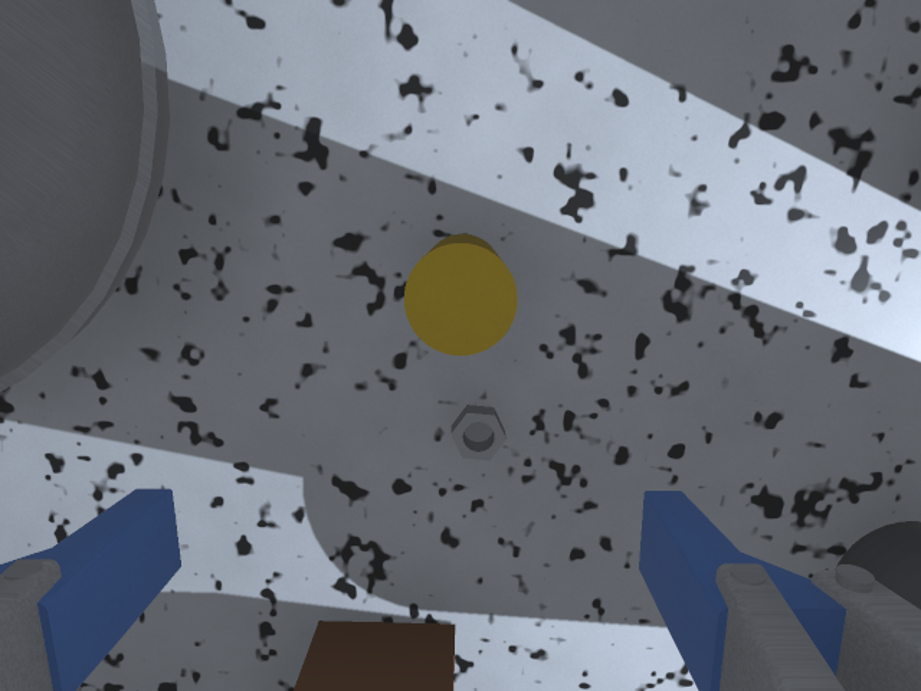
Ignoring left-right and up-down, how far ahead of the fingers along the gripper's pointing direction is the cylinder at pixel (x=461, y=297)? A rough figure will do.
About 0.02m
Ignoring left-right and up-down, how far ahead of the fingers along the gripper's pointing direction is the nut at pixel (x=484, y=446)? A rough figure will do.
About 0.08m
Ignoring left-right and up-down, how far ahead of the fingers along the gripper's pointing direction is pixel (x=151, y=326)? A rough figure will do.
About 0.08m
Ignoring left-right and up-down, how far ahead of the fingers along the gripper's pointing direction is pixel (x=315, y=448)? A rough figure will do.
About 0.08m
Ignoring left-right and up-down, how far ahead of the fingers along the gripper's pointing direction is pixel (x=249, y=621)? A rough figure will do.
About 0.08m
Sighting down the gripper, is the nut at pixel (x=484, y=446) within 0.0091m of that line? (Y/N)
N
